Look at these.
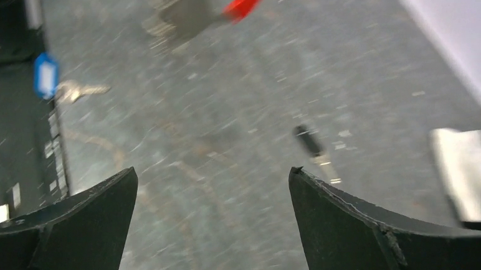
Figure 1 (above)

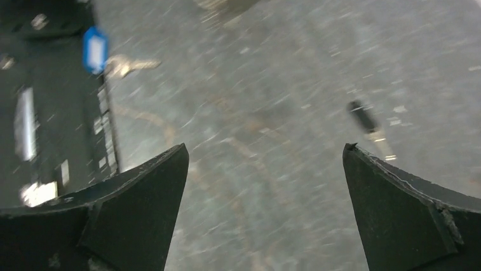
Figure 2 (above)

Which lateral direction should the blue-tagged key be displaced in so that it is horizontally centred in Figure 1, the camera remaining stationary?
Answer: right
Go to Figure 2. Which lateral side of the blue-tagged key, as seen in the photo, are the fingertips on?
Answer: right
